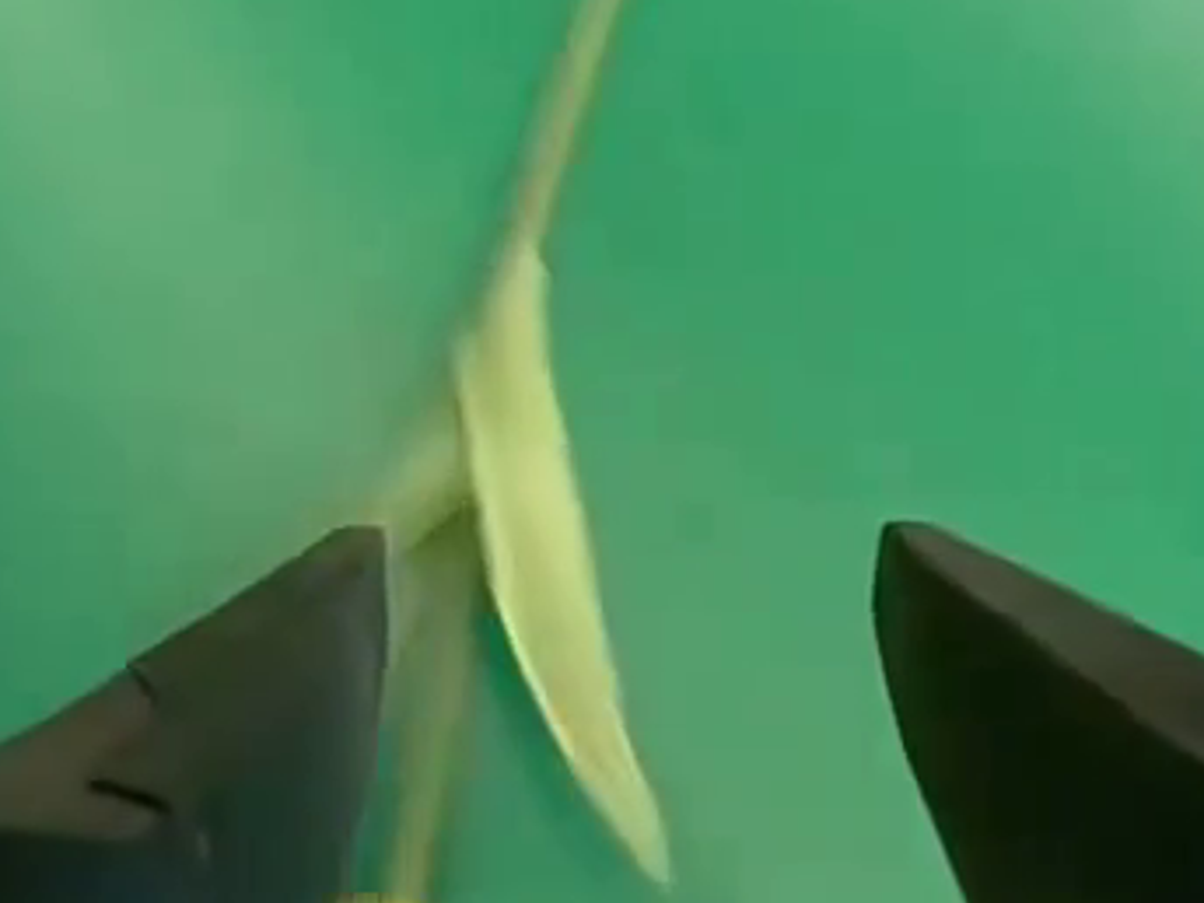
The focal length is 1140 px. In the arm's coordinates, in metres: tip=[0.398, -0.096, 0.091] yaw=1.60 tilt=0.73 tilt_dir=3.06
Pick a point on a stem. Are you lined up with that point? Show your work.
Stem: pixel (607, 687)
Going straight down, the gripper lands at: (522, 695)
Error right in the picture ≈ 0.015 m
Error up in the picture ≈ 0.002 m
Picture right, in the arm's axes = (cos(yaw), sin(yaw)) = (cos(1.60), sin(1.60)) = (-0.029, 1.000)
Picture up, in the arm's axes = (-sin(yaw), cos(yaw)) = (-1.000, -0.029)
Move = error right × picture right + error up × picture up = 0.015 × (-0.029, 1.000) + 0.002 × (-1.000, -0.029) = (-0.002, 0.015) m
New position = tip + move = (0.398, -0.096) + (-0.002, 0.015) = (0.396, -0.081) m
Distance to move = √((-0.002)² + 0.015²) = 0.015 m
Lined up (within 0.02 m)? 0.015 < 0.02, so yes
